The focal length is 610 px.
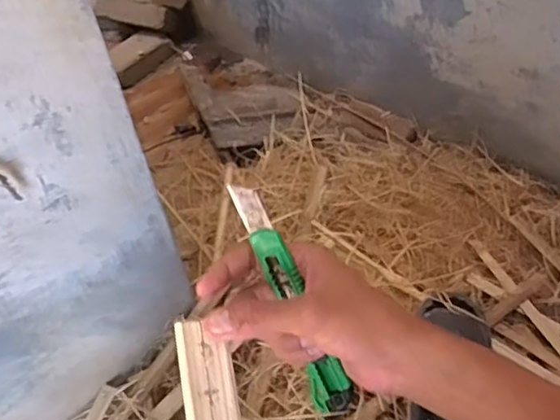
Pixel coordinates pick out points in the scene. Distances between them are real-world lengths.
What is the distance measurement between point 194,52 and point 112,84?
1001mm

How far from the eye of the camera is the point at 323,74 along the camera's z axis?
60.22 inches

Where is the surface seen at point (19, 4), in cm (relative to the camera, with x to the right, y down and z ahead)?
(-25.4, -20.1, 63.1)

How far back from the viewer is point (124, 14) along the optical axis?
5.526 feet

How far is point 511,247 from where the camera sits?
43.61 inches

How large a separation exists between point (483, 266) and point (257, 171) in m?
0.486

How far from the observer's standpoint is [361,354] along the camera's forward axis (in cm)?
36.7

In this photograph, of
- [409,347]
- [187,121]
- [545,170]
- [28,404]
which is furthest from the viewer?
[187,121]

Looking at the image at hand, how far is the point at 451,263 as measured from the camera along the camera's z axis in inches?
43.09

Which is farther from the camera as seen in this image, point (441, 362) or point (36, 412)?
point (36, 412)

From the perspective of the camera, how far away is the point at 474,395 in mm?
371

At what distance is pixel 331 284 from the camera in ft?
1.242

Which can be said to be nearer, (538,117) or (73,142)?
(73,142)

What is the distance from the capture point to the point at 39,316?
83.2 cm

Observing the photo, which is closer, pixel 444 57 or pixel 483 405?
pixel 483 405

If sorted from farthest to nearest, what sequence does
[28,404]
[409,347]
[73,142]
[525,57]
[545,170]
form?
[545,170] → [525,57] → [28,404] → [73,142] → [409,347]

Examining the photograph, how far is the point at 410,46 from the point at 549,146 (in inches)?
13.88

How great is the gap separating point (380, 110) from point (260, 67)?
406 mm

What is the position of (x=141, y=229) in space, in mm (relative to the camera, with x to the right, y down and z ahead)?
(-201, 30, 911)

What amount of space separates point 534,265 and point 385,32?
0.582 meters

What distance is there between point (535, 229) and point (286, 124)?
585mm

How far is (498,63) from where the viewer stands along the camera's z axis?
116.3 centimetres

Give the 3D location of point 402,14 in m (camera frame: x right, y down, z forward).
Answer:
(0.253, -0.398, 1.252)
